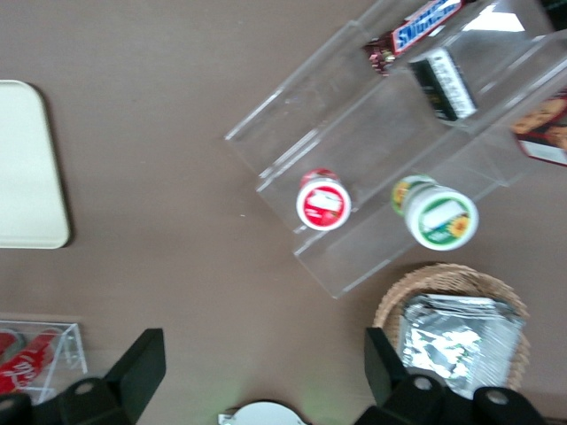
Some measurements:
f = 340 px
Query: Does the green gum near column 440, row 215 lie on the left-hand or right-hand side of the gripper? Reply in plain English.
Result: Relative to my fingers, the green gum near column 440, row 215 is on my right.
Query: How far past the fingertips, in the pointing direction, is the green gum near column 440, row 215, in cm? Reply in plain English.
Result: The forward distance from the fingertips along the tool axis to the green gum near column 440, row 215 is 14.7 centimetres.
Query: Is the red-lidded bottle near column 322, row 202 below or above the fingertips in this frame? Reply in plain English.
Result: In the frame, the red-lidded bottle near column 322, row 202 is above the fingertips.
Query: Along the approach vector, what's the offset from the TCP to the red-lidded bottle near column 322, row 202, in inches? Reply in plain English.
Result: The forward offset of the red-lidded bottle near column 322, row 202 from the gripper's fingertips along the gripper's pointing direction is 8.4 inches.
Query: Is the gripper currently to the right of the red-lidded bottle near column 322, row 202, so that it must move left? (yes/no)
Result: No
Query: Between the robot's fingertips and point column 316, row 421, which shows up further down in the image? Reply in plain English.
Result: Point column 316, row 421 is further down in the image.
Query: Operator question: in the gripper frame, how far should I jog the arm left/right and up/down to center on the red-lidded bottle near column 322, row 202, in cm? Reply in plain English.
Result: The in-plane displacement from the gripper axis to the red-lidded bottle near column 322, row 202 amounts to 4.6 centimetres to the right and 3.8 centimetres up.
